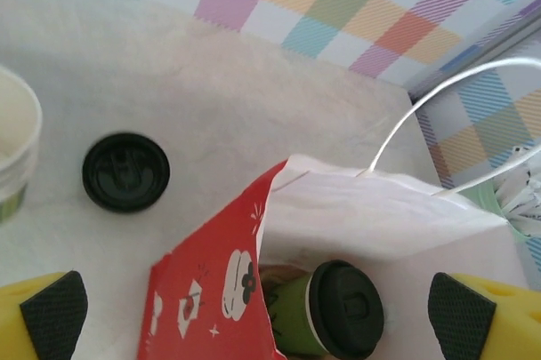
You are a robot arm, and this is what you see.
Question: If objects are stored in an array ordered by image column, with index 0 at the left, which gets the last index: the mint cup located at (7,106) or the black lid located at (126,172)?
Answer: the black lid

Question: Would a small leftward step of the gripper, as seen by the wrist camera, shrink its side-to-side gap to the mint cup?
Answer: yes

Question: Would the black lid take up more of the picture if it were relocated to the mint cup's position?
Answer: yes

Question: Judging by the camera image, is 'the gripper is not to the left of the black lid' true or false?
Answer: true

